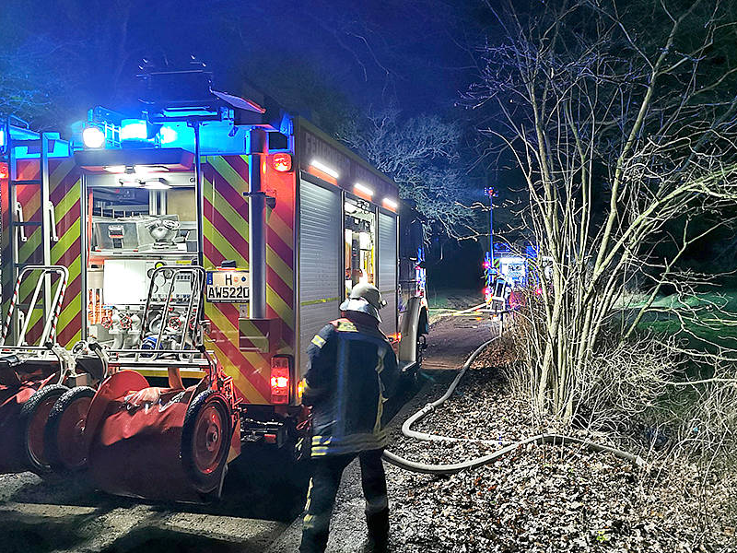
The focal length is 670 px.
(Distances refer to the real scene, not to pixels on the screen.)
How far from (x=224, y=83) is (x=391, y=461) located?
3.35m

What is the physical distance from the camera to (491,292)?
2396 cm

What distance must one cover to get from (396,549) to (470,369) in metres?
6.03

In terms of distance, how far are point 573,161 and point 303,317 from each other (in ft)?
9.50

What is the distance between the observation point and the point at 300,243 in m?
5.67

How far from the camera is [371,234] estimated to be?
29.5 feet

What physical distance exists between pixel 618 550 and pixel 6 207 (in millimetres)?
5542

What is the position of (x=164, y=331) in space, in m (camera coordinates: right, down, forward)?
(-1.66, 0.45, 5.52)

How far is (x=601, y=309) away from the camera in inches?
241

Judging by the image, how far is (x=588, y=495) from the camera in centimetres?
462

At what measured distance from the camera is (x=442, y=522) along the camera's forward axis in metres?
4.39

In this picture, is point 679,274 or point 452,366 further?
point 452,366

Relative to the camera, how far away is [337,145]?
6.66m

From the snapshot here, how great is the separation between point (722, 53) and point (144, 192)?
857 centimetres

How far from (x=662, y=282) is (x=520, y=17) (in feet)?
14.2

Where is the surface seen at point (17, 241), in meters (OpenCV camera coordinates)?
(-3.04, -0.30, 5.91)

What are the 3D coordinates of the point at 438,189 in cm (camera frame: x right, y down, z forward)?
(258, -318, 2448)

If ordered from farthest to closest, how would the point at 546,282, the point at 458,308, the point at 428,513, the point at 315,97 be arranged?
1. the point at 458,308
2. the point at 315,97
3. the point at 546,282
4. the point at 428,513

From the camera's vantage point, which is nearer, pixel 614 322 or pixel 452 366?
pixel 614 322

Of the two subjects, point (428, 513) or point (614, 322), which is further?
point (614, 322)

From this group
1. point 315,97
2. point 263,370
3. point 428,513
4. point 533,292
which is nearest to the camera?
point 428,513

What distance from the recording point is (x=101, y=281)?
6.36 m

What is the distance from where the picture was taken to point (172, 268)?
5332mm
